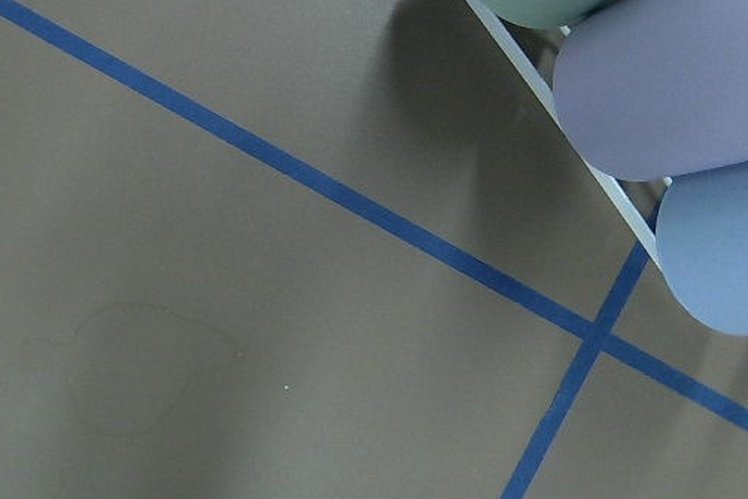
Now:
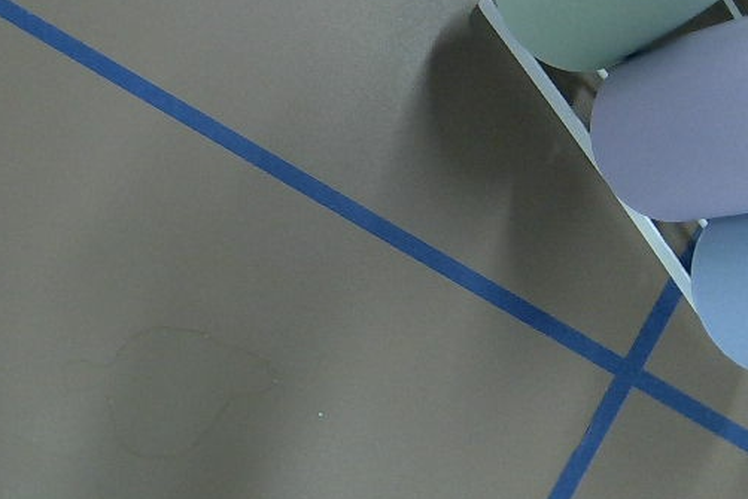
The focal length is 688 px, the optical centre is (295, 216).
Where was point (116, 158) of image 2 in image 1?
[70, 130]
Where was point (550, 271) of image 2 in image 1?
[517, 236]
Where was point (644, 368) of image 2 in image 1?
[612, 332]
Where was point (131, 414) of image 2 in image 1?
[92, 393]
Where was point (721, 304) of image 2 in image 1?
[686, 263]
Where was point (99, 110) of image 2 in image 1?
[50, 81]
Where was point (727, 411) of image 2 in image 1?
[695, 373]
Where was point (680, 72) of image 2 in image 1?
[641, 24]
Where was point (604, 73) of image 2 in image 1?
[566, 30]
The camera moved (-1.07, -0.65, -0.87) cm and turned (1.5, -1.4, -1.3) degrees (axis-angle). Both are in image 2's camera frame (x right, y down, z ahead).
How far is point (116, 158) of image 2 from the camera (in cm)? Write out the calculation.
In image 1: (70, 130)
Lens distortion: small
With the camera's turn undone = (70, 130) rotated by (-1.5, 1.4, 1.3) degrees = (91, 144)
Disparity in x = 91 − 116 = -25 px
Pixels from centre = 91 − 295 = -204 px
Depth = (focal length × move right − pixels from centre × move ahead) / disparity = (688 × (-1.07) − (-204) × (-0.87)) / (-25) = (-736.16 − 177.48) / (-25) = -913.64 / (-25) = 36.5 cm
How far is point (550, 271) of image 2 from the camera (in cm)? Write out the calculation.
In image 1: (517, 236)
Lens distortion: small
With the camera's turn undone = (517, 236) rotated by (-1.5, 1.4, 1.3) degrees = (535, 260)
Disparity in x = 535 − 550 = -15 px
Pixels from centre = 535 − 295 = 240 px
Depth = (focal length × move right − pixels from centre × move ahead) / disparity = (688 × (-1.07) − 240 × (-0.87)) / (-15) = (-736.16 − (-208.8)) / (-15) = -527.36 / (-15) = 35.2 cm
